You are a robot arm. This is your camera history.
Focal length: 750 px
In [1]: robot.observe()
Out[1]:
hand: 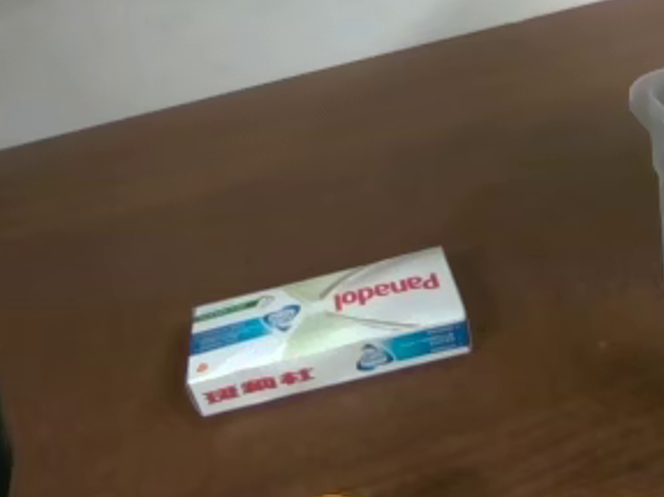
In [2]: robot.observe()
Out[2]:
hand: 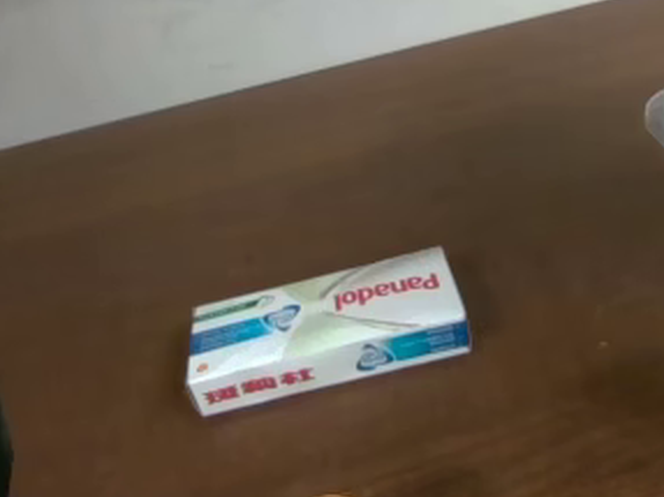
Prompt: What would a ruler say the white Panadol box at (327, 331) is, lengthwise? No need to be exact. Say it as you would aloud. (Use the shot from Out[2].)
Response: twelve centimetres

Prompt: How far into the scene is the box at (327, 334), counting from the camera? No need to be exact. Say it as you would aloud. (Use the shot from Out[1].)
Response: thirty-two centimetres

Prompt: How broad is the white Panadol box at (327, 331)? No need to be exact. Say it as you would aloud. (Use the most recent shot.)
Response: five centimetres

